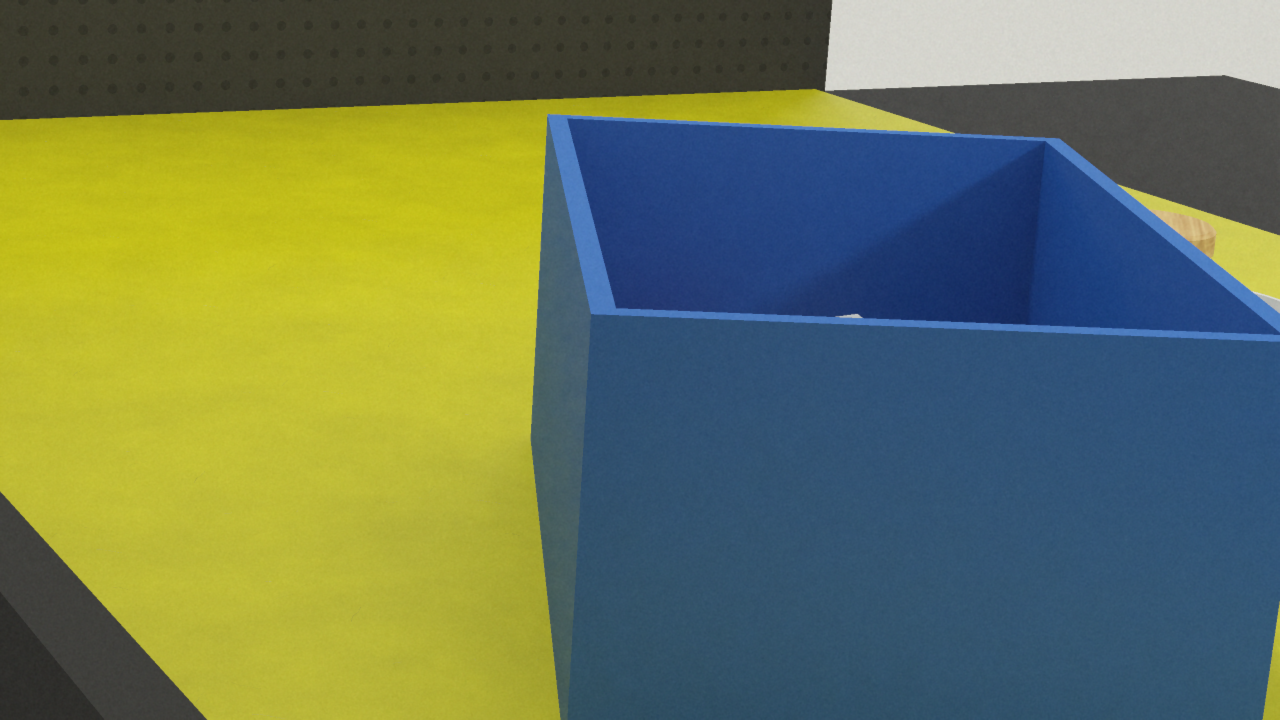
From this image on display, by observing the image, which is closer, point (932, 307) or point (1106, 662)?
point (1106, 662)

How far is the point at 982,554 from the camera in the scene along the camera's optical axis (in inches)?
34.54

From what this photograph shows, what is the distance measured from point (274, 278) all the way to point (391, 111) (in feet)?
1.972

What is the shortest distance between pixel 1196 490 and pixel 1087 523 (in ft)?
0.135

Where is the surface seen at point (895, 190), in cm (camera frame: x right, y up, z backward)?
(12.9, 8.5, -121.9)

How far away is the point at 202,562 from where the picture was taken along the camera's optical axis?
105.6 cm

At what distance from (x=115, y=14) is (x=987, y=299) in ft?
3.282

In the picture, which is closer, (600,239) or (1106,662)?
(1106,662)

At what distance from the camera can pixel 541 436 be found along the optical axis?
114.2 centimetres

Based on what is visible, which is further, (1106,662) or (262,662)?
(262,662)

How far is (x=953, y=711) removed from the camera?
89.4 cm

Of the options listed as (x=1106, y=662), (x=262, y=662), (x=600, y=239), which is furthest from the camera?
(x=600, y=239)

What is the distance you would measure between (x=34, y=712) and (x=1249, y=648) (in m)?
0.495

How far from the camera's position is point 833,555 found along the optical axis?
0.873 m

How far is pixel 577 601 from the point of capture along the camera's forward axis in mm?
870

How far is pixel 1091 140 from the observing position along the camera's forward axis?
6142mm

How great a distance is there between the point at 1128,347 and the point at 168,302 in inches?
29.85

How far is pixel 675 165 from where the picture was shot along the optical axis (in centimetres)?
120.7

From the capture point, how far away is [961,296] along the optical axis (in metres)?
1.238

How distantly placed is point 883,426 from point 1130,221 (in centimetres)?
25.8

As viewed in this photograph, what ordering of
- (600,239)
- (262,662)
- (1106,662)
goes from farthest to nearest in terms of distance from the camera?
(600,239) → (262,662) → (1106,662)

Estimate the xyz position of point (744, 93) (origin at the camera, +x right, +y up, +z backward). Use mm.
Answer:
(100, 255, -2315)

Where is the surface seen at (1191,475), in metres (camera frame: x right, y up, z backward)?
(0.199, -0.042, -0.875)
